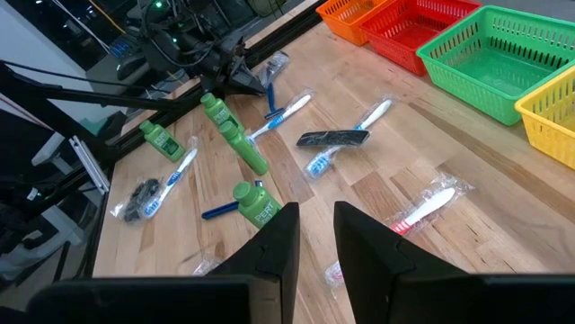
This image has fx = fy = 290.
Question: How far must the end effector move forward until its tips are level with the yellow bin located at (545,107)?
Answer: 7 inches.

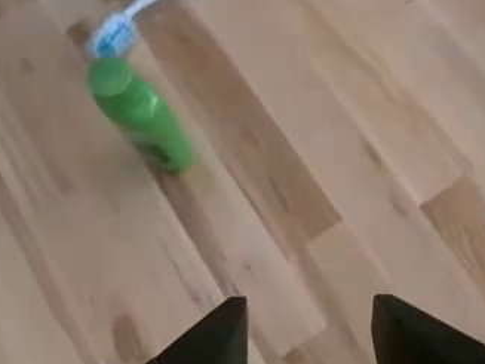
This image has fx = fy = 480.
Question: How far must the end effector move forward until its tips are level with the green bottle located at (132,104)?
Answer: 6 inches.

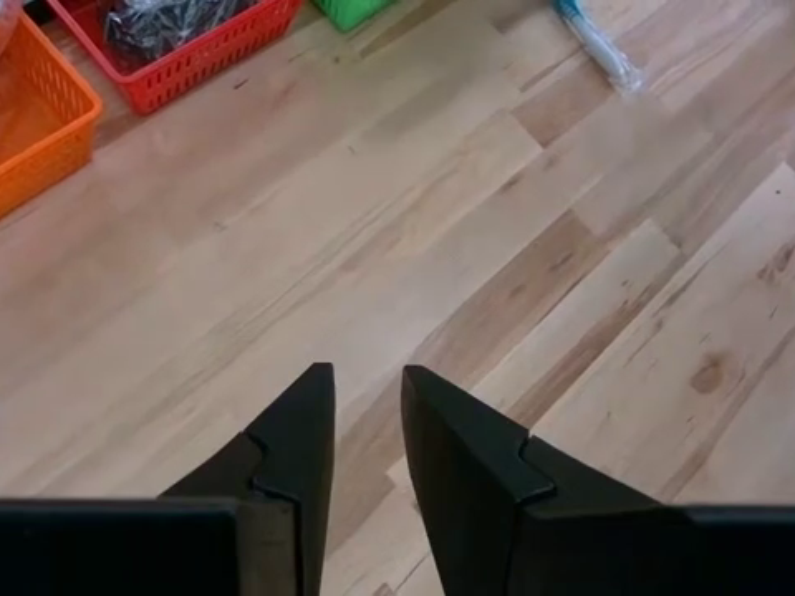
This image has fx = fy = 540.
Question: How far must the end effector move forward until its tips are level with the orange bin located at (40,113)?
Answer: 10 inches.

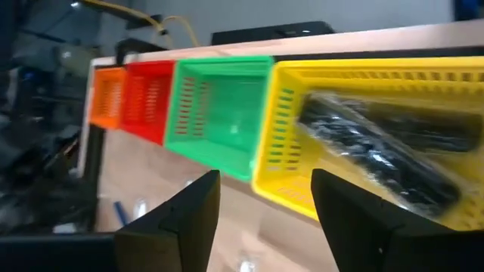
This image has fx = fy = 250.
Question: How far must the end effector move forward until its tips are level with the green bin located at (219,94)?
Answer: 9 inches.

